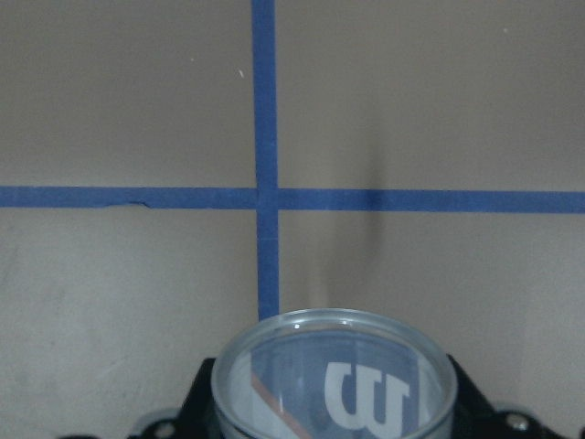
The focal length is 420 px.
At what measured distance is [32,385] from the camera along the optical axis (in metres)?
0.214

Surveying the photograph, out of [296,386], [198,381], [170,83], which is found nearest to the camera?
[198,381]

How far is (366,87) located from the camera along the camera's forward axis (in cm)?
18.7

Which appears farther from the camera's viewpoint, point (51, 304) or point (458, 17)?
point (51, 304)

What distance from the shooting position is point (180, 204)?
0.198m

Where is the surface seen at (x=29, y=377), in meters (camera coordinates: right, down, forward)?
(-0.133, 0.079, 0.213)

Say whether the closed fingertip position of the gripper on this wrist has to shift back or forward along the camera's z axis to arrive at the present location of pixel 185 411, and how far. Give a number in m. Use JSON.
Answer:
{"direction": "back", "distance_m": 0.045}

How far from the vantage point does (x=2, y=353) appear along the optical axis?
0.695ft

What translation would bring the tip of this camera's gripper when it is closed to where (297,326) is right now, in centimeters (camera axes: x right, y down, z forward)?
(-1.1, -1.3, 2.1)

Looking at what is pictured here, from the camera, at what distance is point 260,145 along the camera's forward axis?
193 mm

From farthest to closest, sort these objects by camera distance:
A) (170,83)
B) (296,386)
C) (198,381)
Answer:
(170,83) > (296,386) > (198,381)

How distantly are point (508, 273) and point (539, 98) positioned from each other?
7.9 cm

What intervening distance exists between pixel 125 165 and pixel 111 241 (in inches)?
1.47

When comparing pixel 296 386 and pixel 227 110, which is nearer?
pixel 296 386

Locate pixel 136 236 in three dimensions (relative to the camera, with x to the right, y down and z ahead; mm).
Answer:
(-74, 7, 201)

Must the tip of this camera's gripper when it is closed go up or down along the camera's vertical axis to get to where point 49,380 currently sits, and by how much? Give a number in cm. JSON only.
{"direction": "down", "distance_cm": 2.2}

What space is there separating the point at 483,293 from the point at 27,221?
219mm

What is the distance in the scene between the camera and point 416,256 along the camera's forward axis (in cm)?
19.8

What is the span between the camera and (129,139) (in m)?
0.194

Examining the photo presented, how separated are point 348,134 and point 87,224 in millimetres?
129

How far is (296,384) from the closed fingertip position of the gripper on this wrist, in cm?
1.7

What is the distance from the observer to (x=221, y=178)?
196 mm

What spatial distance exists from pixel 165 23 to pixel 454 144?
0.455ft

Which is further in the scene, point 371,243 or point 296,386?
point 371,243

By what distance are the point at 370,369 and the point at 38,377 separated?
0.166 metres

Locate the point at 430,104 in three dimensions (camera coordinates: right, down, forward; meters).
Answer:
(0.060, -0.052, 0.188)

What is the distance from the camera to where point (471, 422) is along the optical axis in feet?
0.376
